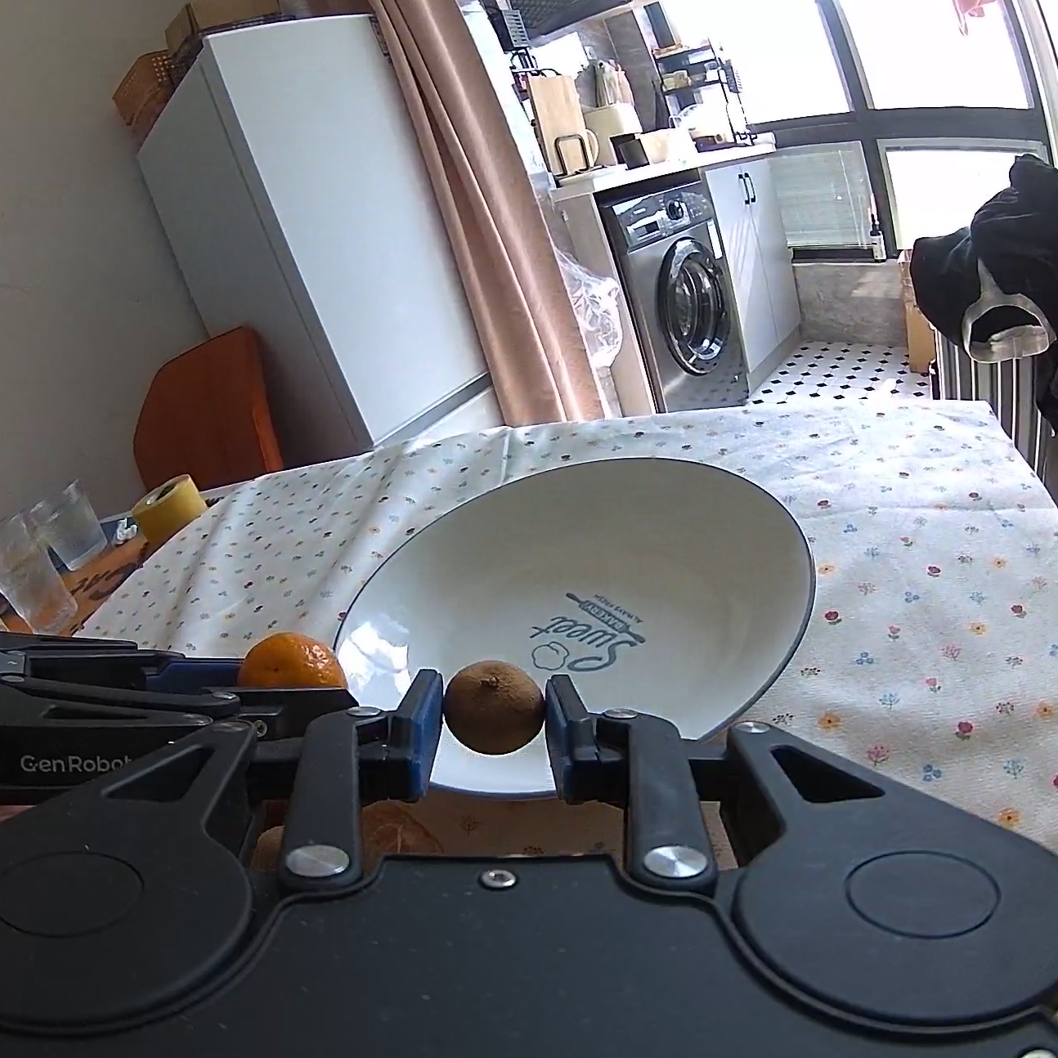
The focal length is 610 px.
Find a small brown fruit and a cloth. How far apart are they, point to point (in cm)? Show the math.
Small brown fruit: pixel (490, 698), depth ~ 12.5 cm
Cloth: pixel (963, 657), depth ~ 18.4 cm
Offset in the image plane ~ 18.4 cm
Depth offset = 18.4 - 12.5 = 5.9 cm
Distance = sqrt(offset in the image plane**2 + depth offset**2) = sqrt(18.4**2 + 5.9**2) = 19.3 cm
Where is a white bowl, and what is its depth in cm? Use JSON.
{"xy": [654, 580], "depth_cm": 28.3}
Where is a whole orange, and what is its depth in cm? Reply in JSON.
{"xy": [286, 661], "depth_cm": 19.3}
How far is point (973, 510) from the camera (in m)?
0.244
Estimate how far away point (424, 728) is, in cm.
10.4
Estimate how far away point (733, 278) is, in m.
1.896
